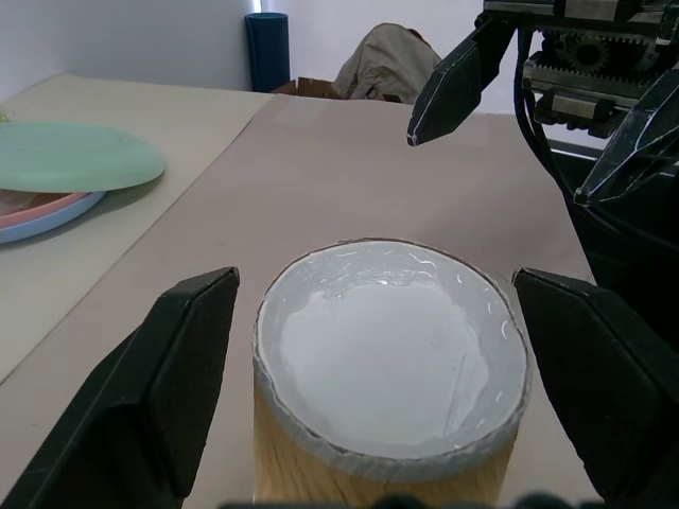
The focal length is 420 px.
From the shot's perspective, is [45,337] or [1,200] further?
[1,200]

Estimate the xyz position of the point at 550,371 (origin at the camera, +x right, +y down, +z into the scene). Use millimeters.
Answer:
(43, 24, 85)

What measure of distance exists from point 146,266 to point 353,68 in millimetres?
1075

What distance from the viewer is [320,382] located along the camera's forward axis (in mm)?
71

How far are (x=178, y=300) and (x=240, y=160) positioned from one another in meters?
0.453

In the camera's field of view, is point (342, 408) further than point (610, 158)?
No

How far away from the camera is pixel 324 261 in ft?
0.299

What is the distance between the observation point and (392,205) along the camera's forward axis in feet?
1.389

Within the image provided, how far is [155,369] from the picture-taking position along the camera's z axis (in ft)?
0.201

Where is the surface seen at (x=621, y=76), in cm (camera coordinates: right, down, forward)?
(11.0, -7.0, 16.2)

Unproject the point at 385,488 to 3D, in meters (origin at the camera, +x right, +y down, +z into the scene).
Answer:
(0.008, 0.039, 0.069)

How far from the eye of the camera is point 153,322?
70 millimetres

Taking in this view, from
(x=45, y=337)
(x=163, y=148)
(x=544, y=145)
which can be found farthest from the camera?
(x=163, y=148)

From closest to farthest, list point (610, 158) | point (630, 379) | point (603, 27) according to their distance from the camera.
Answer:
point (630, 379)
point (610, 158)
point (603, 27)

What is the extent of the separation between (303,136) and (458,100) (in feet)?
1.362

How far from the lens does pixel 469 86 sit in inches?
6.79

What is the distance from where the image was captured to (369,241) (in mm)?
103

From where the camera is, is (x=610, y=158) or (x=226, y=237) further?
(x=226, y=237)

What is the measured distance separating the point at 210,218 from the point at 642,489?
0.387 metres

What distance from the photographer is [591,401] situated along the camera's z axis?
0.072m

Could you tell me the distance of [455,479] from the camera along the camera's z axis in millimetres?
72

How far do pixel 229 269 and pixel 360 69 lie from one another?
1254mm

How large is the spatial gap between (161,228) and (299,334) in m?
0.352
